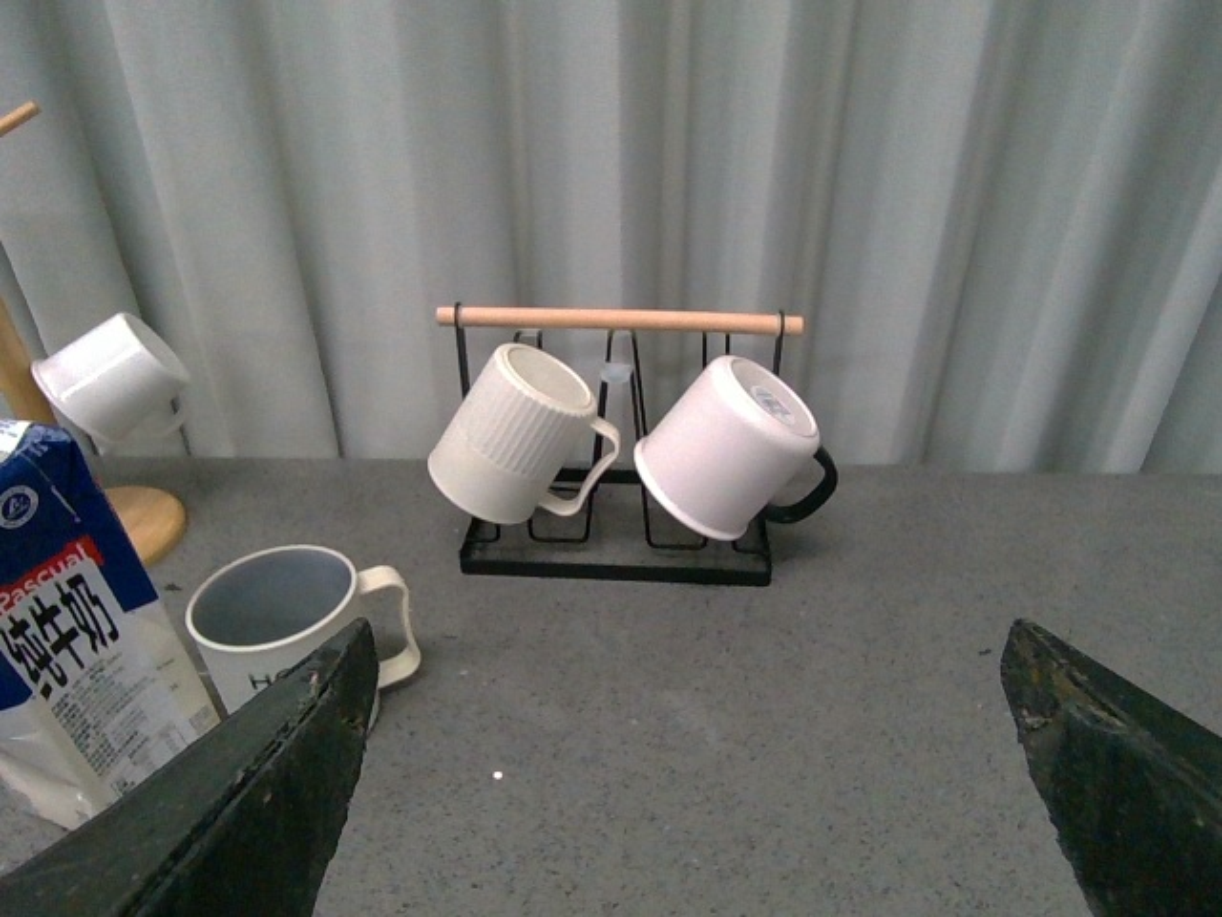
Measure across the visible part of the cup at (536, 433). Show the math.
True size ≈ 11.4 cm
Edge pixels: (483, 518), (575, 372)
Size in pixels = √((575 - 483)² + (518 - 372)²) = 173 px
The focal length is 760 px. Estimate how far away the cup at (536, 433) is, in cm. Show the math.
Depth = focal length · true size / size in pixels = 760 · 11.4 / 173 = 50.1 cm
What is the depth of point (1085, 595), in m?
0.536
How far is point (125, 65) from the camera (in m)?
0.514
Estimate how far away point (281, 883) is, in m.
0.077
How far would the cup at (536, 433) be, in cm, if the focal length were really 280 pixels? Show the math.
Depth = focal length · true size / size in pixels = 280 · 11.4 / 173 = 18.5 cm
